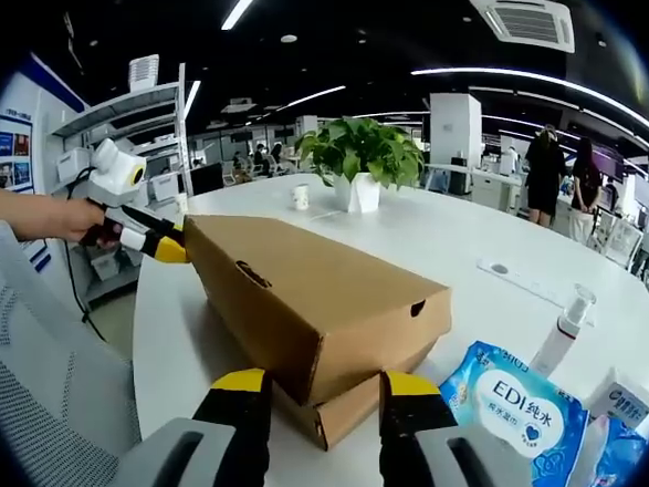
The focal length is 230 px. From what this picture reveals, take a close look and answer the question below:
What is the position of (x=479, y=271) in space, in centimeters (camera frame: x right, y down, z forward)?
(29.4, 4.8, 37.2)

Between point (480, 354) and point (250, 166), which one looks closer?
point (480, 354)

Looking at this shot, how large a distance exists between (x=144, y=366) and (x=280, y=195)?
0.95 m

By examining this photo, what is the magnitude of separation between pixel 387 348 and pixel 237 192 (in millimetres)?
1344

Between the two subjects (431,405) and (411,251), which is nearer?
(431,405)

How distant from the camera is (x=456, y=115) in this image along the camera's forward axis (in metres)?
4.18

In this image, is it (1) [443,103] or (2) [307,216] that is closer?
(2) [307,216]

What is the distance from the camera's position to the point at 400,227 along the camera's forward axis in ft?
1.95

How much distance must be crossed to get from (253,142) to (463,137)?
213.72 inches

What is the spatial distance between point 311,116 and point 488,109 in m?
4.98

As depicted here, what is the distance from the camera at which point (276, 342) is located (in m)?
0.10

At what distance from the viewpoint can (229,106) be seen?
15.598 feet

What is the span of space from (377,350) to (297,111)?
713.0 centimetres

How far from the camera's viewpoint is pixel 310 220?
2.198 feet

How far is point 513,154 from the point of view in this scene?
3622mm

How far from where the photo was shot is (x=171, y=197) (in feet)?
6.10

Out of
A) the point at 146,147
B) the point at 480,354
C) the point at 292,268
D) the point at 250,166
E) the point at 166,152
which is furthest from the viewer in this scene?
the point at 250,166

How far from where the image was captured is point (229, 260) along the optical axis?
0.14 metres

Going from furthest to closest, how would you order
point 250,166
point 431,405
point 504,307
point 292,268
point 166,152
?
point 250,166 > point 166,152 > point 504,307 > point 292,268 > point 431,405

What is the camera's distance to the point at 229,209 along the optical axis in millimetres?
889

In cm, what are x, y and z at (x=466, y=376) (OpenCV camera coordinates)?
(12.3, 11.2, 15.0)

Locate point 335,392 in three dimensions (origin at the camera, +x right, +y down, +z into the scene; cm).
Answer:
(0.5, 6.5, 8.7)

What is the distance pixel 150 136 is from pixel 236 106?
258.7 cm
